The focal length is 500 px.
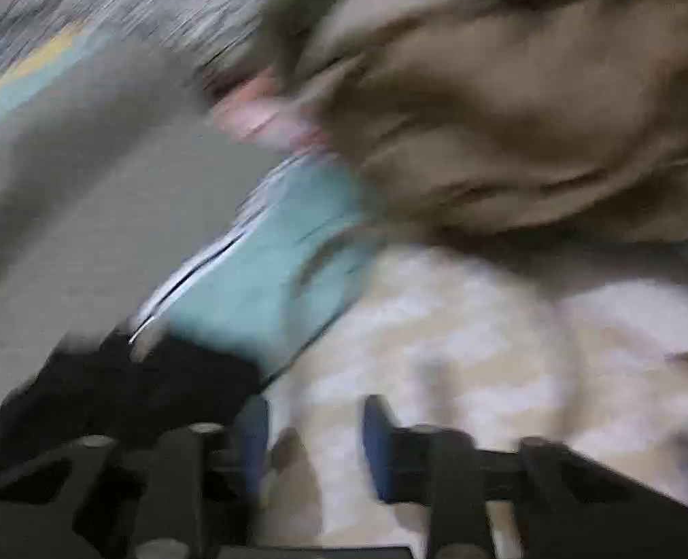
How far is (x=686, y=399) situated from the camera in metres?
0.137

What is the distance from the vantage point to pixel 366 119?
0.605ft

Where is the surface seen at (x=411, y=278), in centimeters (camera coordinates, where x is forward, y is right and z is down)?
(21.6, 2.9, 0.0)

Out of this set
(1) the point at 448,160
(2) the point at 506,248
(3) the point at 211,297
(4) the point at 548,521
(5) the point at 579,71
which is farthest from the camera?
(3) the point at 211,297

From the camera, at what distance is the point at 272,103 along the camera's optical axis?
36.7 cm

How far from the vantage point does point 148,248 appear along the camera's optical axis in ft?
0.991

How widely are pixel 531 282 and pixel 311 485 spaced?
0.118 m

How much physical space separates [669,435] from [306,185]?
0.220 metres

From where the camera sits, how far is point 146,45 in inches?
14.87

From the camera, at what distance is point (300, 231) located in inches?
10.42

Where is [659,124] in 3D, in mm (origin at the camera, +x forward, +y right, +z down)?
(125, 95, -46)

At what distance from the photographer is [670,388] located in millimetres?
144

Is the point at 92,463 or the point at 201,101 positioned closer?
the point at 92,463

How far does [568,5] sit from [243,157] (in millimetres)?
247

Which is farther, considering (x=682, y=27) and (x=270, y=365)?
(x=270, y=365)

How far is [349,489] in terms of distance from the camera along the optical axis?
0.584 ft

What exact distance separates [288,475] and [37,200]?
29.7 centimetres

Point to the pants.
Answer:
(119,388)
